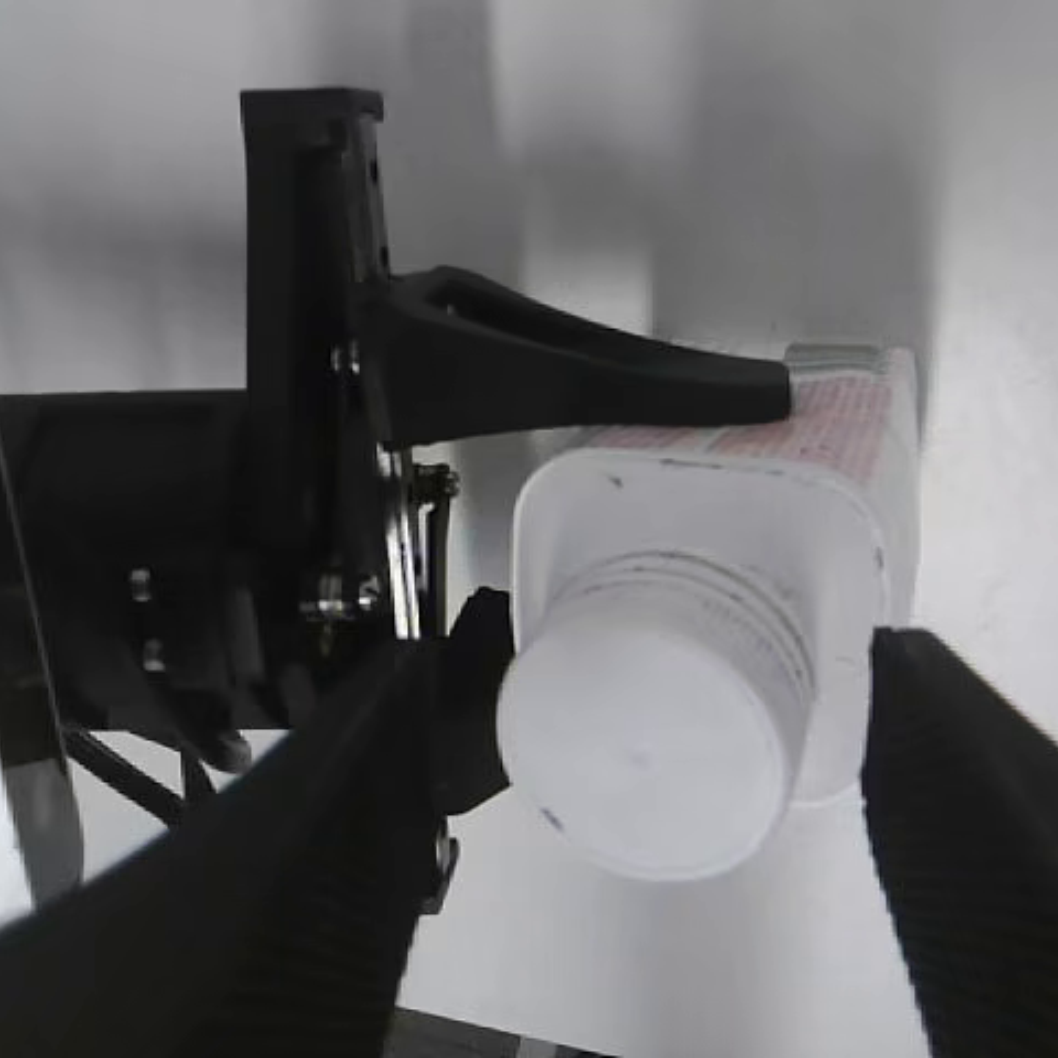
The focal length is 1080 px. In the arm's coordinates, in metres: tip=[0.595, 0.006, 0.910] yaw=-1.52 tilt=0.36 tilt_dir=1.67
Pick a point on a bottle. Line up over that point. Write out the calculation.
Bottle: pixel (706, 574)
Going straight down, the gripper lands at: (685, 659)
Gap right in the picture ≈ -0.002 m
Gap up in the picture ≈ 0.004 m
Picture right, in the arm's axes = (cos(yaw), sin(yaw)) = (cos(-1.52), sin(-1.52)) = (0.051, -0.999)
Picture up, in the arm's axes = (-sin(yaw), cos(yaw)) = (0.999, 0.051)
Move = gap right × picture right + gap up × picture up = -0.002 × (0.051, -0.999) + 0.004 × (0.999, 0.051) = (0.004, 0.002) m
New position = tip + move = (0.595, 0.006) + (0.004, 0.002) = (0.599, 0.008) m
Length of the move = √(0.004² + 0.002²) = 0.004 m
Lined up before moving (within 0.02 m)? 0.004 < 0.02, so yes
